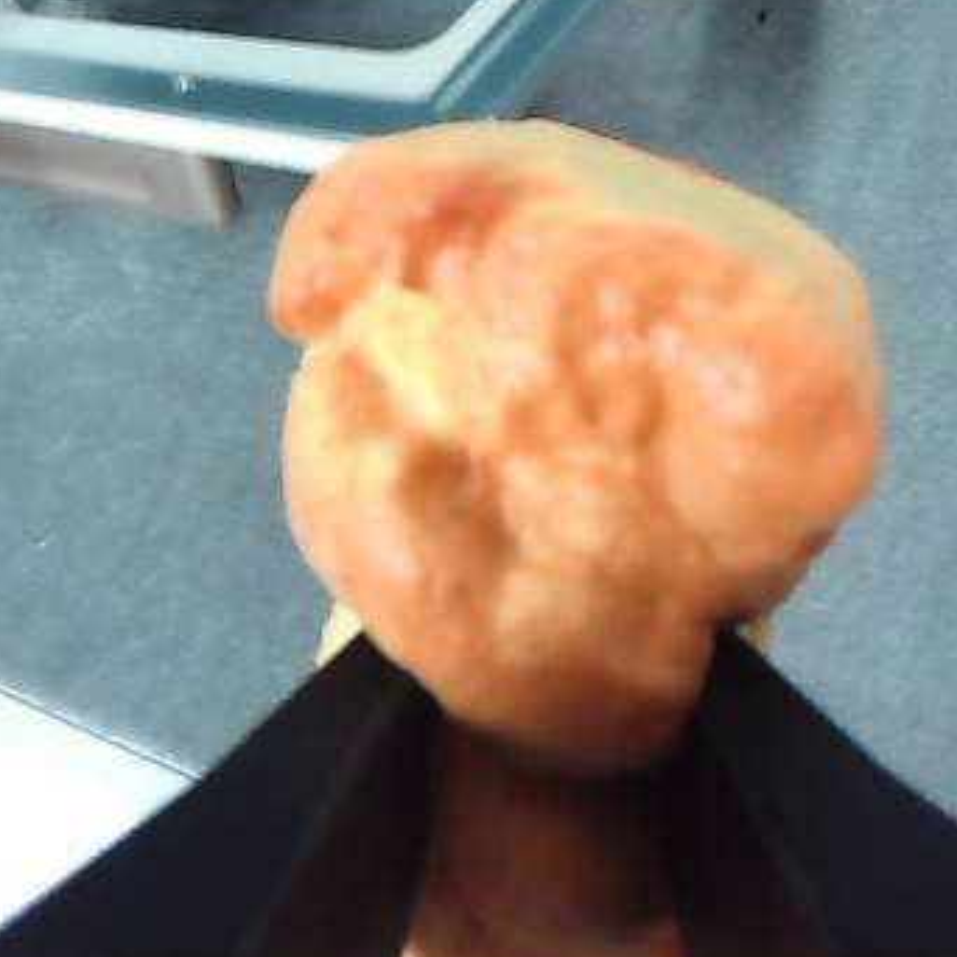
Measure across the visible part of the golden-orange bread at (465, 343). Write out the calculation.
Physical span ≈ 4.9 cm
Edges: (294, 210), (785, 591)
Span in pixels = √((785 - 294)² + (591 - 210)²) = 621 px
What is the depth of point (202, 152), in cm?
27.6
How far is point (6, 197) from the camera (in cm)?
47.4
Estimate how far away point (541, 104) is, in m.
0.39
